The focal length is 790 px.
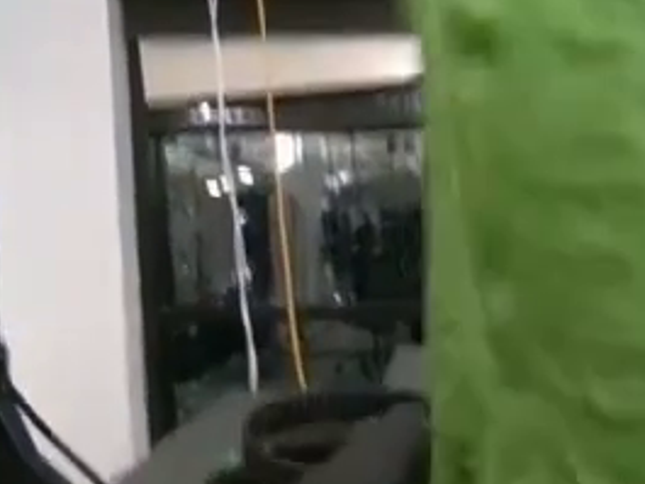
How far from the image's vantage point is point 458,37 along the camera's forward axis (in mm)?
75

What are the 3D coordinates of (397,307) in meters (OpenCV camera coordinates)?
(0.352, 0.300, 3.597)

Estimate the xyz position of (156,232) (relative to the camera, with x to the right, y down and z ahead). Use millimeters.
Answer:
(-732, -38, 3824)

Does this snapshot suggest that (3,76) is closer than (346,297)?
Yes

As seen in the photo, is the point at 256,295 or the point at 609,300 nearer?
the point at 609,300

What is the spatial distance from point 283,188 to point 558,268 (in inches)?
143.82

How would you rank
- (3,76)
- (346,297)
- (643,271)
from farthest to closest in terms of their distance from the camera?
(346,297)
(3,76)
(643,271)

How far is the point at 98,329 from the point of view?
11.533 feet

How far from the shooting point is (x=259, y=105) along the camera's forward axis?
145.97 inches

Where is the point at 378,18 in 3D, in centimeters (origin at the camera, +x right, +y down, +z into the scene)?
(26.0, -98.3, 355.3)

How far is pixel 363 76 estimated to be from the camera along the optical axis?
357.8cm

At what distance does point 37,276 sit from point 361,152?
4.652 feet

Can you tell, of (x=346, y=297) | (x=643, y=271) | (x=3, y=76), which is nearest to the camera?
(x=643, y=271)

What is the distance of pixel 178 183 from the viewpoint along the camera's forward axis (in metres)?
3.813

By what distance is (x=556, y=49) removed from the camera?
0.236 ft

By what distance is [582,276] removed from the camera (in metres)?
0.070

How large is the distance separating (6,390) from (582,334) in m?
0.534

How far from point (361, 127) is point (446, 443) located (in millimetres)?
3589

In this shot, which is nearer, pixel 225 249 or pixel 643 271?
pixel 643 271

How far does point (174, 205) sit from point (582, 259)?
12.522 ft

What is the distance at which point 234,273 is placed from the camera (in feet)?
12.345

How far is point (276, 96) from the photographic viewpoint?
369.2 centimetres

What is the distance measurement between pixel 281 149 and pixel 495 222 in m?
3.660
